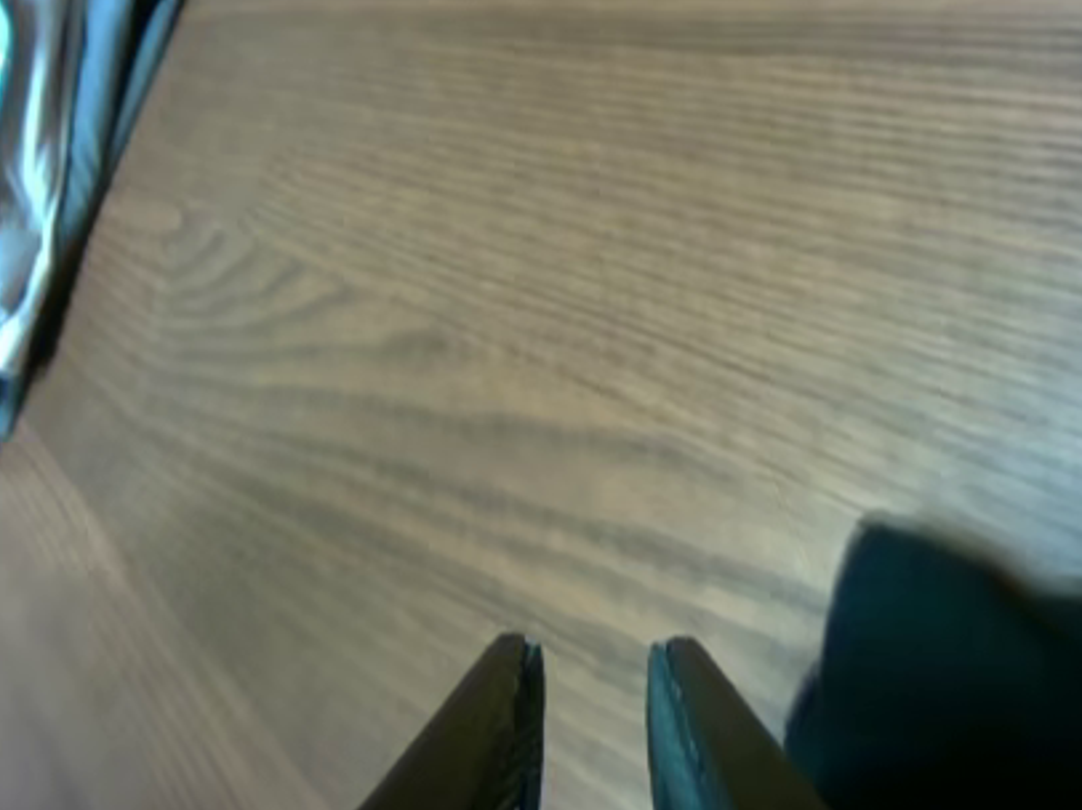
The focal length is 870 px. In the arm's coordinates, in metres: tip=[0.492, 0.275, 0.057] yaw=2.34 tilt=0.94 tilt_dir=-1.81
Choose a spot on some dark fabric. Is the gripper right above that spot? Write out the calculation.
Dark fabric: pixel (1016, 712)
Where the gripper would land: (817, 672)
Error right in the picture: about 0.030 m
Error up in the picture: about -0.005 m
Picture right, in the arm's axes = (cos(yaw), sin(yaw)) = (cos(2.34), sin(2.34)) = (-0.696, 0.718)
Picture up, in the arm's axes = (-sin(yaw), cos(yaw)) = (-0.718, -0.696)
Move = error right * picture right + error up * picture up = 0.030 * (-0.696, 0.718) + (-0.005) * (-0.718, -0.696) = (-0.017, 0.025) m
Target = tip + move = (0.492, 0.275) + (-0.017, 0.025) = (0.475, 0.300) m
Length of the move = sqrt((-0.017)^2 + 0.025^2) = 0.030 m
Lined up (within 0.02 m)? 0.030 >= 0.02, so no
